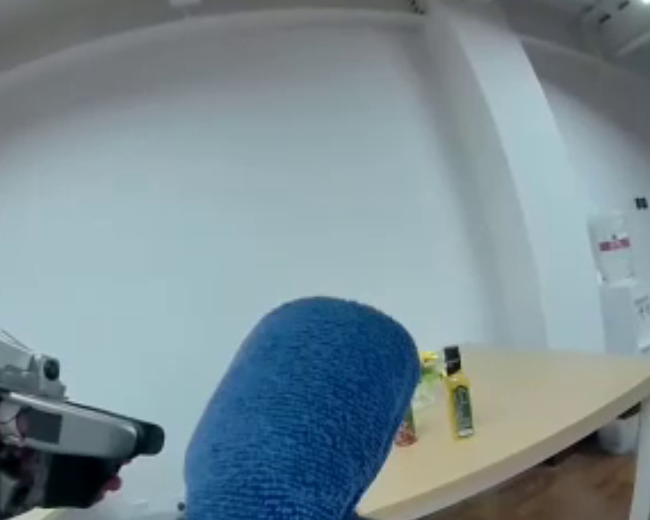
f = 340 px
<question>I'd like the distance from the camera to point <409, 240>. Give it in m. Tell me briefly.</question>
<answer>Around 1.73 meters.</answer>
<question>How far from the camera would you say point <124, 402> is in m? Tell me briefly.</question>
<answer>1.20 meters.</answer>
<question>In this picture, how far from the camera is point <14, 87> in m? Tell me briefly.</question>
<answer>It's roughly 1.31 meters from the lens.</answer>
